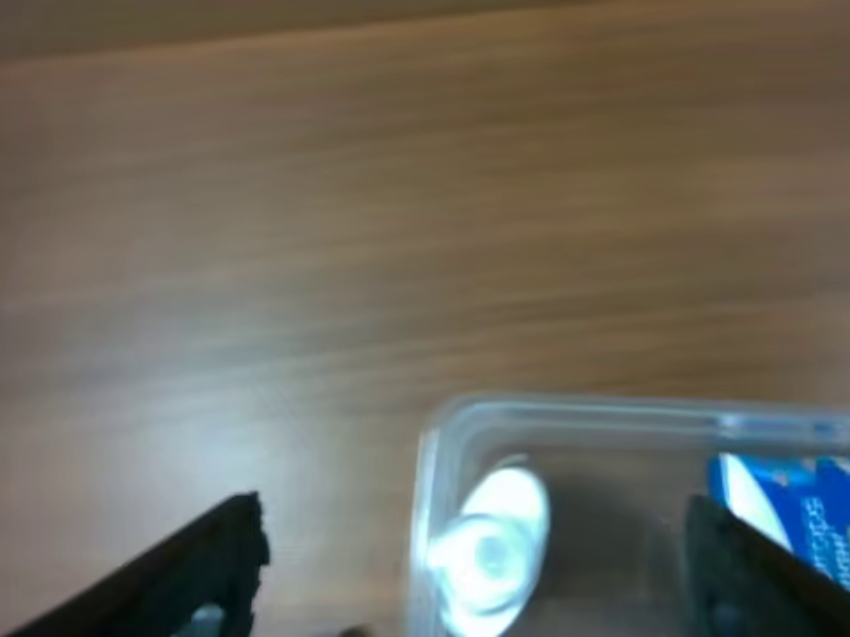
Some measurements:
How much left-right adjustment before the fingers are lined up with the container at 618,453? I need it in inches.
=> 3.0 in right
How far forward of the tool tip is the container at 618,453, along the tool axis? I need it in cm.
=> 17.5 cm
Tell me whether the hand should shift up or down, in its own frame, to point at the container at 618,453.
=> down
